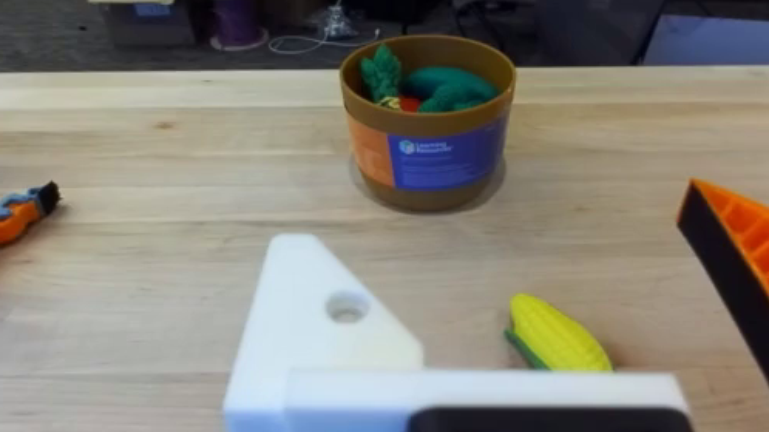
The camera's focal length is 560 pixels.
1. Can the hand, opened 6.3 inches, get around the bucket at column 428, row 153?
yep
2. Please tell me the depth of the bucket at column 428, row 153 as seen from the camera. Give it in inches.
Roughly 16.0 inches from the viewpoint.
